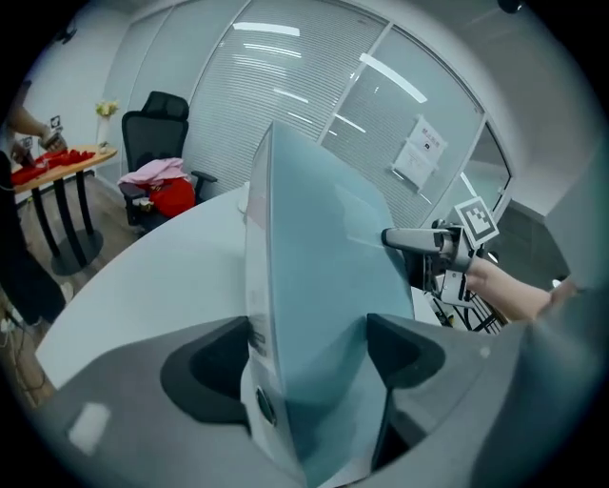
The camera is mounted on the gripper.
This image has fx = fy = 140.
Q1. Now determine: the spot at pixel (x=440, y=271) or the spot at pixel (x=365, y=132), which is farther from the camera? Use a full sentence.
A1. When the spot at pixel (x=440, y=271) and the spot at pixel (x=365, y=132) are compared by camera distance, the farther is the spot at pixel (x=365, y=132).

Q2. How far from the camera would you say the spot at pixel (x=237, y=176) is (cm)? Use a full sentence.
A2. The camera is separated from the spot at pixel (x=237, y=176) by 94.9 cm.

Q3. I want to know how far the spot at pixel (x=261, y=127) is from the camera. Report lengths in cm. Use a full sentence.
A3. The distance from the camera to the spot at pixel (x=261, y=127) is 77.3 cm.

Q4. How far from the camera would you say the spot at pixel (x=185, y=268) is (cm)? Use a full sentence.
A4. In camera coordinates, the spot at pixel (x=185, y=268) has a depth of 21.4 cm.

